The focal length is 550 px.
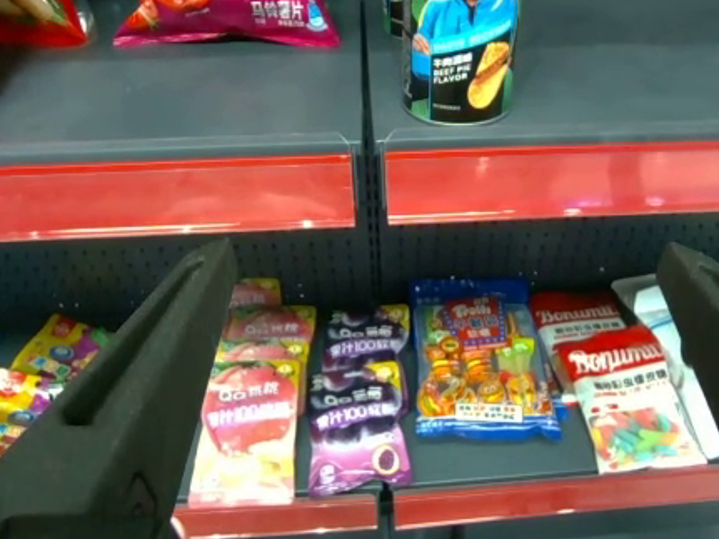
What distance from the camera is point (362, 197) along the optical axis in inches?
12.11

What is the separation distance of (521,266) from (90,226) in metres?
0.582

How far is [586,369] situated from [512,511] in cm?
18.7

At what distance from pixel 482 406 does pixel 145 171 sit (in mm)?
447

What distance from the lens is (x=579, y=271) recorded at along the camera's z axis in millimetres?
766

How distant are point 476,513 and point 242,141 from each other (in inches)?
18.61

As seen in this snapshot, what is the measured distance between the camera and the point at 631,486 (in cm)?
57.0

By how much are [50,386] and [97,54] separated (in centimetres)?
45.1

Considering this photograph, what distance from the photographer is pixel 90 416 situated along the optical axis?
8.3cm

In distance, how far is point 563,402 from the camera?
624 millimetres

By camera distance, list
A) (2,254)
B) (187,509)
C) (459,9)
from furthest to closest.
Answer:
(2,254) → (187,509) → (459,9)

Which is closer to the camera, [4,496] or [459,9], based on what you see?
[4,496]

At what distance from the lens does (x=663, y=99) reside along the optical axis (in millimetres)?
316

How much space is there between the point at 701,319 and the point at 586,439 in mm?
560

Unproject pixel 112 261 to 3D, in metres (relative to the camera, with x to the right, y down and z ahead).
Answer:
(-0.319, -0.009, 0.739)

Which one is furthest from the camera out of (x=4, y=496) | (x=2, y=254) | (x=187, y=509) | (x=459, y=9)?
(x=2, y=254)

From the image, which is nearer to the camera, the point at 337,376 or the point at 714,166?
the point at 714,166

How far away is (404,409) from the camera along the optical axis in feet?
2.081

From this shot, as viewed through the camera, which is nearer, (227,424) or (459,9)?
(459,9)

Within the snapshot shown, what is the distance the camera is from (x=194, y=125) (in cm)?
32.6

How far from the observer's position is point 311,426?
2.051 ft

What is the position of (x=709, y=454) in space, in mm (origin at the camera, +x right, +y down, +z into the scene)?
(399, 211, 571)

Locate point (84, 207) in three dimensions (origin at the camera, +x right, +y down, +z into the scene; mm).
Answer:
(-149, -33, 311)
